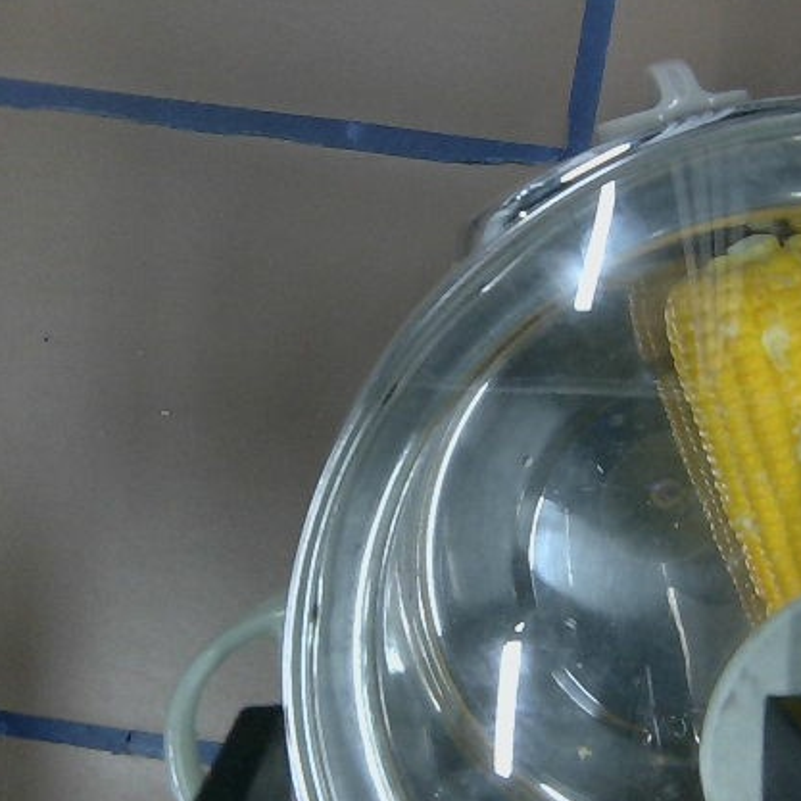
Operator: How far forward until the jaws are level with the corn, in centimetres?
Robot: 7.0 cm.
Operator: Move the jaws to point at the corn: how far each way, in centimetres?
Robot: 6.9 cm to the right; 5.2 cm up.
